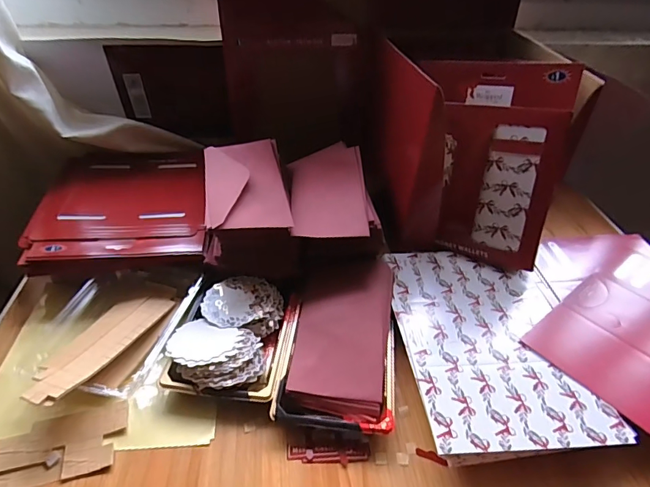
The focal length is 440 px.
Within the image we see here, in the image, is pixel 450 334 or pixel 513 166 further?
pixel 513 166

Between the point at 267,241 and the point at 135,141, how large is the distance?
0.289m

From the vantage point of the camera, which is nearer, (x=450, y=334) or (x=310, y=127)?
(x=450, y=334)

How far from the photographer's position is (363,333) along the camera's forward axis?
46.9cm

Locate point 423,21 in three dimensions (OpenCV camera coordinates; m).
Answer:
(0.170, -0.383, 0.756)

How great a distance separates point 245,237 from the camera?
515mm

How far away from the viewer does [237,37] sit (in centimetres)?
60.7

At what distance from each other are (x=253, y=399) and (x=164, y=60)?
525mm

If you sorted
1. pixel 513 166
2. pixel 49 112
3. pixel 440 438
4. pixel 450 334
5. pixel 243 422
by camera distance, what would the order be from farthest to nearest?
1. pixel 49 112
2. pixel 513 166
3. pixel 450 334
4. pixel 243 422
5. pixel 440 438

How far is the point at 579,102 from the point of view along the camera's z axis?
503 mm

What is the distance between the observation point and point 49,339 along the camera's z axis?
46.4 cm

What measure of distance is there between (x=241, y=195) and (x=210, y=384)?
215 millimetres

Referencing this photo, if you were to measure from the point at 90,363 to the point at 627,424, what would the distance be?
49.8 cm

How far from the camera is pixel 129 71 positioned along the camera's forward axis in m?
0.658

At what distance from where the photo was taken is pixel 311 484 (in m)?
0.375

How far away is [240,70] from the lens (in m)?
0.628

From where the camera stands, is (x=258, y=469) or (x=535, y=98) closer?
(x=258, y=469)

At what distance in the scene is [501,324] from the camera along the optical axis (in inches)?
18.82

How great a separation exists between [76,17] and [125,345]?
53.2 cm

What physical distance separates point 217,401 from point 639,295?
1.615ft

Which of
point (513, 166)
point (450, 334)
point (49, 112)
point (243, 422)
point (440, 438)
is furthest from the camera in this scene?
point (49, 112)

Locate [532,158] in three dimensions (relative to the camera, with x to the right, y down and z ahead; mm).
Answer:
(237, -97, 500)

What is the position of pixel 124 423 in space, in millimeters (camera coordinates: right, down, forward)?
(-188, 169, 411)
